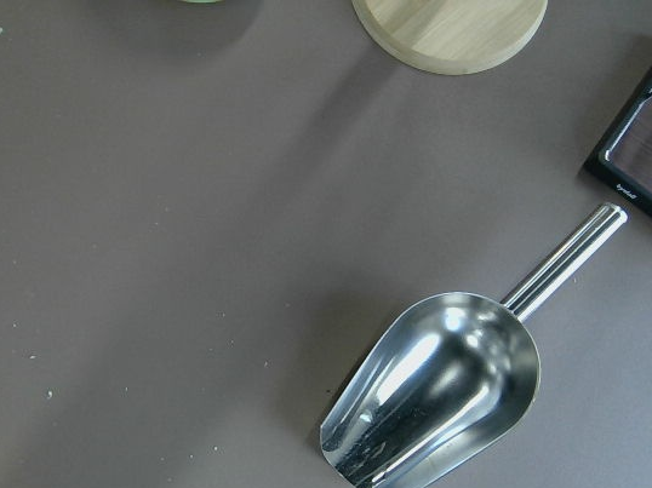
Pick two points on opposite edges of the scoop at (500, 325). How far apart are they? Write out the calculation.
Physical span ≈ 23.9 cm
Opposite edges: (347, 479), (619, 207)
Span in pixels = √((619 - 347)² + (479 - 207)²) = 385 px
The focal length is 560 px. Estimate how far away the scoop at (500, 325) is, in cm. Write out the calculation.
Distance = focal length × physical span / span in pixels = 560 × 23.9 / 385 = 34.8 cm
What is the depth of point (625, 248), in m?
0.400
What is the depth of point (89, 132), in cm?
38.8
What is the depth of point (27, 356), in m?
0.367
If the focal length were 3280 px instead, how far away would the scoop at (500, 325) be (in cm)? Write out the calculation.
Distance = focal length × physical span / span in pixels = 3280 × 23.9 / 385 = 203.6 cm
